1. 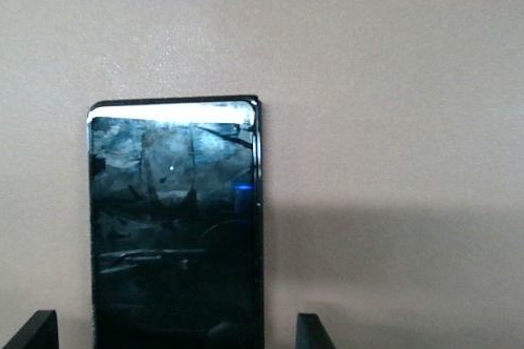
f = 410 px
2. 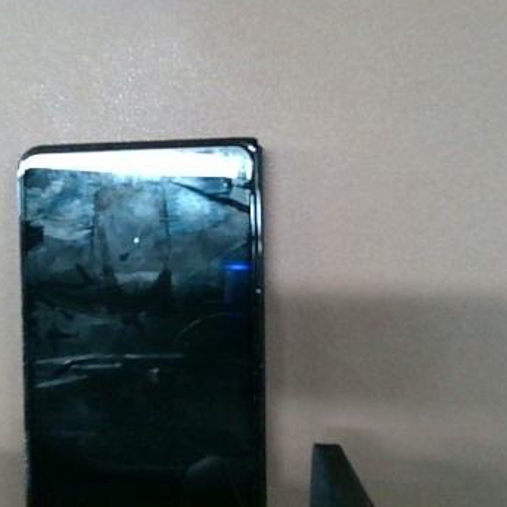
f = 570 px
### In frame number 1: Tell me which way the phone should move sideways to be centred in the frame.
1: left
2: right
2

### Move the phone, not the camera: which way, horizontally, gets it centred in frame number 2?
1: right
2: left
1

